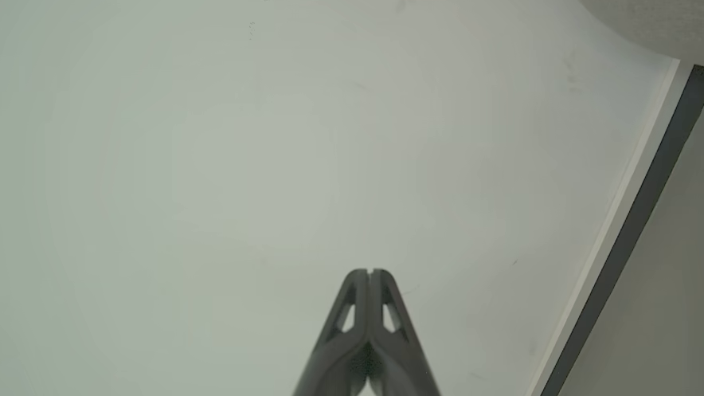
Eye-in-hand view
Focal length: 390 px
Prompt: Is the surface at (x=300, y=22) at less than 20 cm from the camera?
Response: No

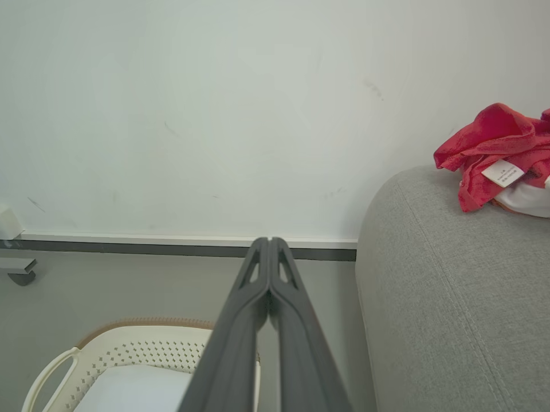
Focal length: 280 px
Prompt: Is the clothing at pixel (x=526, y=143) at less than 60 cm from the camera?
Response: Yes

